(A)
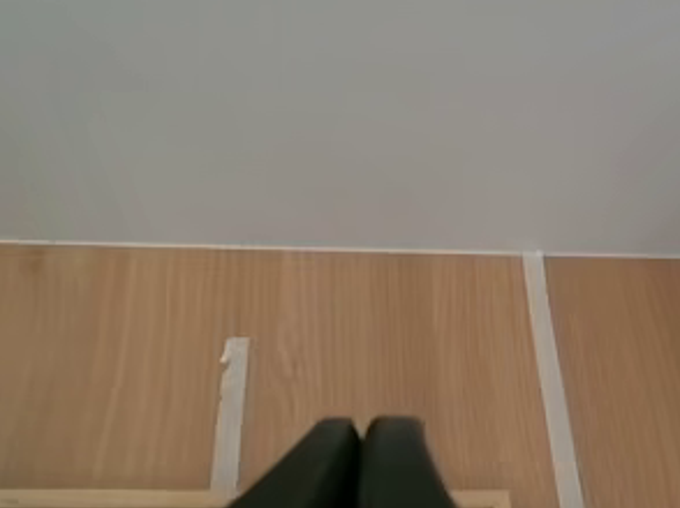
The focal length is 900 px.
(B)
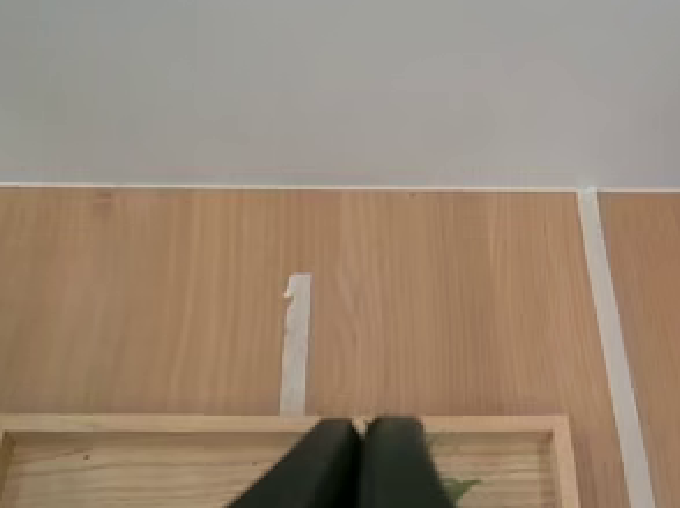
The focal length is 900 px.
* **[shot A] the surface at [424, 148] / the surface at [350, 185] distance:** 5 cm
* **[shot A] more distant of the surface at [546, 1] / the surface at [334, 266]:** The surface at [334, 266]
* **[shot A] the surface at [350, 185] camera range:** 47 cm
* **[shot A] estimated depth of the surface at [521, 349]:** 48 cm
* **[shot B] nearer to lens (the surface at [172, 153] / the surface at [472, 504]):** The surface at [472, 504]
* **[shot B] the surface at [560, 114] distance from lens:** 46 cm
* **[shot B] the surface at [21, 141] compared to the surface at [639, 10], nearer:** The surface at [639, 10]
